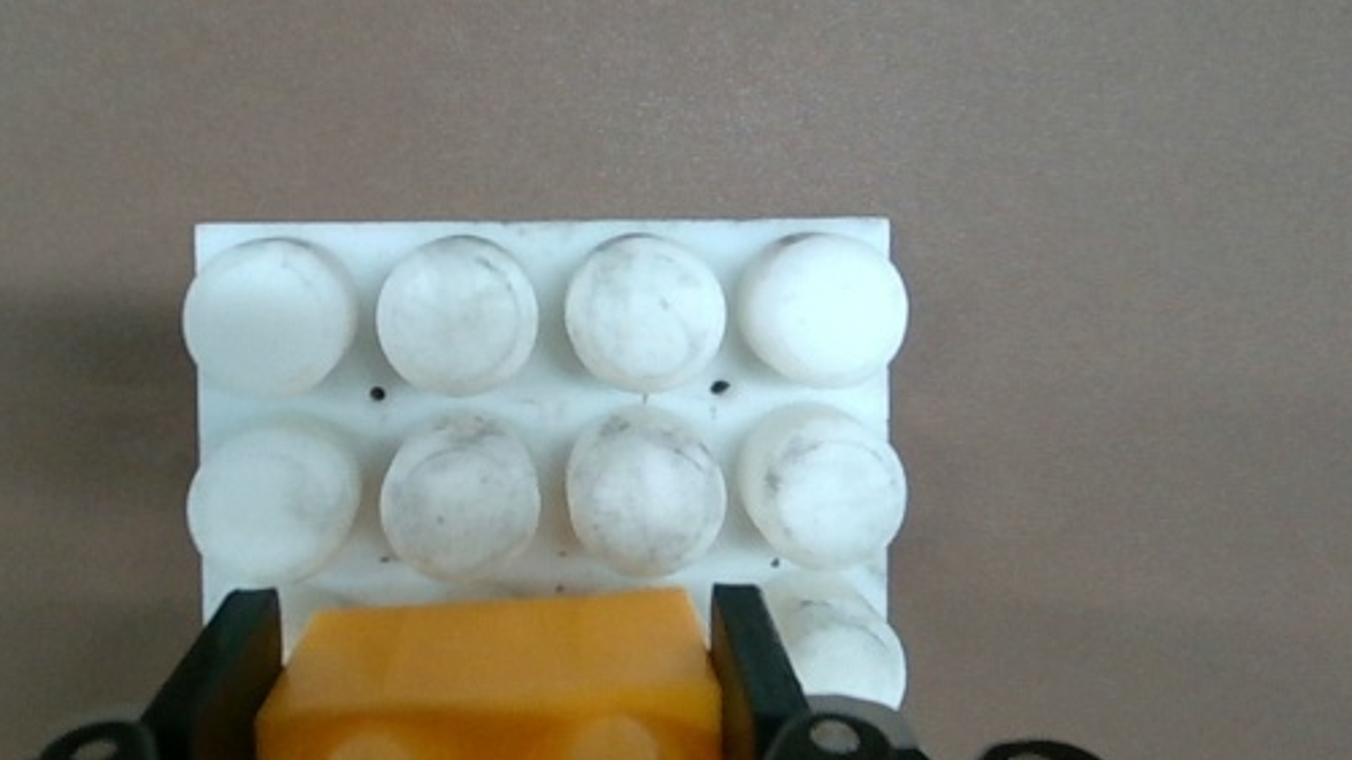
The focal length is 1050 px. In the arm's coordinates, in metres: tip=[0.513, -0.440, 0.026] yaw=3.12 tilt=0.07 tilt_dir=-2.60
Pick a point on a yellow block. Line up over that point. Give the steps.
Yellow block: pixel (488, 726)
Spot straight below the gripper: (497, 632)
Error right in the image ≈ -0.002 m
Error up in the image ≈ -0.002 m
Image right, in the arm's axes = (cos(yaw), sin(yaw)) = (cos(3.12), sin(3.12)) = (-1.000, 0.022)
Image up, in the arm's axes = (-sin(yaw), cos(yaw)) = (-0.022, -1.000)
Move = error right × image right + error up × image up = -0.002 × (-1.000, 0.022) + (-0.002) × (-0.022, -1.000) = (0.002, 0.002) m
New position = tip + move = (0.513, -0.440) + (0.002, 0.002) = (0.515, -0.438) m
Distance to move = √(0.002² + 0.002²) = 0.003 m
Lined up to begin with (within 0.02 m)? 0.003 < 0.02, so yes
